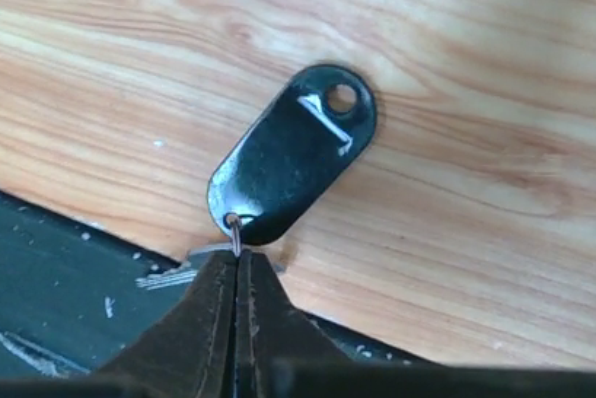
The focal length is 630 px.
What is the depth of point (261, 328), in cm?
9.4
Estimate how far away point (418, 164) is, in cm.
13.6
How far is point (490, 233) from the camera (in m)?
0.137
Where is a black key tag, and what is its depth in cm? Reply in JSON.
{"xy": [309, 134], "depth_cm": 14.1}
